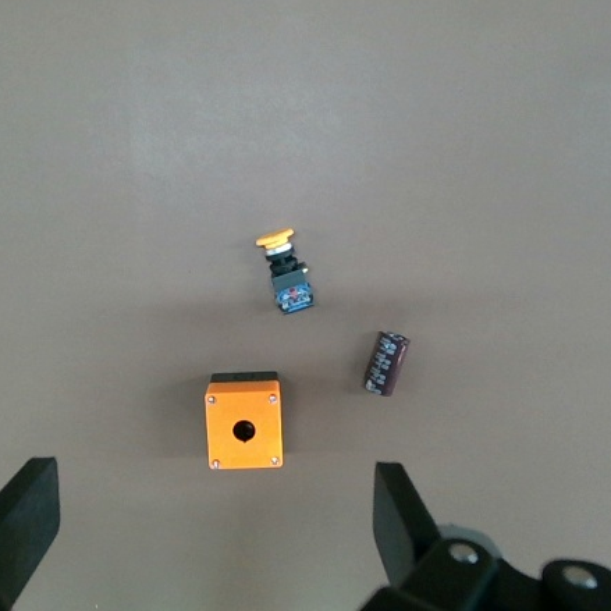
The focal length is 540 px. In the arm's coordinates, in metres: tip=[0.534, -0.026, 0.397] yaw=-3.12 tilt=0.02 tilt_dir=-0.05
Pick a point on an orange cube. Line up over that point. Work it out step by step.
Orange cube: pixel (244, 423)
Going straight down, the gripper lands at: (251, 292)
Gap right in the picture ~ -0.009 m
Gap up in the picture ~ -0.124 m
Picture right, in the arm's axes = (cos(yaw), sin(yaw)) = (cos(-3.12), sin(-3.12)) = (-1.000, -0.022)
Picture up, in the arm's axes = (-sin(yaw), cos(yaw)) = (0.022, -1.000)
Move = gap right * picture right + gap up * picture up = -0.009 * (-1.000, -0.022) + (-0.124) * (0.022, -1.000) = (0.006, 0.124) m
Goal = tip + move = (0.534, -0.026) + (0.006, 0.124) = (0.540, 0.098) m
Length of the move = sqrt(0.006**2 + 0.124**2) = 0.124 m
Already lined up (within 0.02 m)? 0.124 >= 0.02, so no
